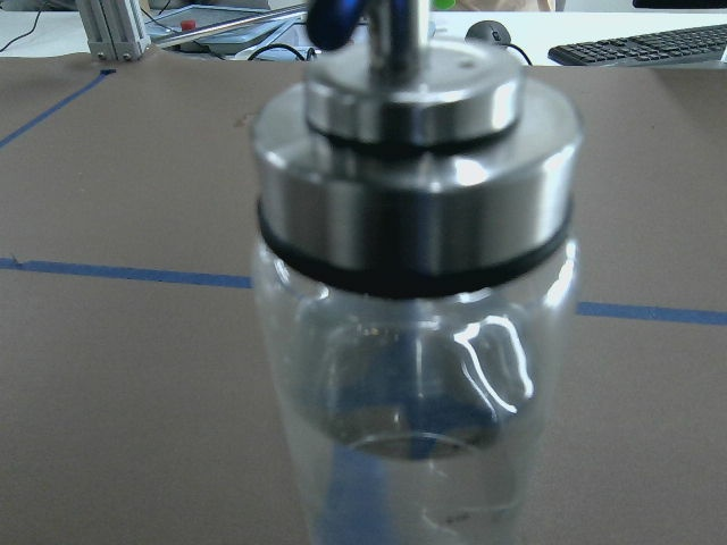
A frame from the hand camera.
<question>Which one is closer to the lens, the spot at (x=256, y=64) or the spot at (x=177, y=249), in this image? Tell me briefly.</question>
<answer>It's the spot at (x=177, y=249).</answer>
<question>Tell me the distance between the camera and the spot at (x=143, y=165). Measure in cm. Tell me briefly.</question>
<answer>I'd say 42.8 centimetres.</answer>
<question>What's nearer the camera in this picture, the spot at (x=252, y=257) or the spot at (x=698, y=81)? Tell me briefly.</question>
<answer>The spot at (x=252, y=257).</answer>
<question>At what distance from the camera does the spot at (x=50, y=320) appear, in cm? Tell me briefly.</question>
<answer>It's roughly 28.6 centimetres from the lens.</answer>
<question>Guess how far the spot at (x=337, y=108) is from the lens. Measure in cm. Tell me briefly.</question>
<answer>The spot at (x=337, y=108) sits about 7.0 centimetres away.</answer>
